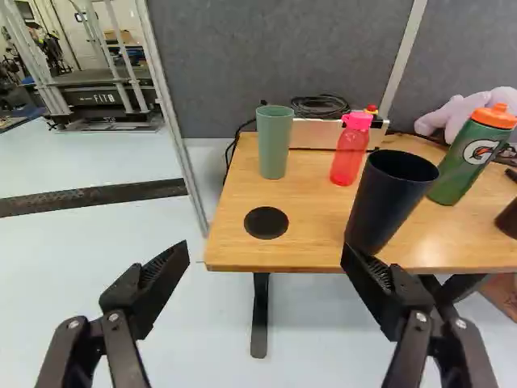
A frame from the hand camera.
- Drawing a vertical line through the green cup, how many of the plush toy and the green cup lie strictly to its right in the picture: none or one?
- one
- If one sentence says the plush toy is not left of centre and another says the plush toy is not right of centre, which sentence is wrong, the first or the second?
- the second
- A person stands across from the camera looking straight at it. To that person, is the green cup on the right or left side of the pink bottle at (352, 143)?
- right
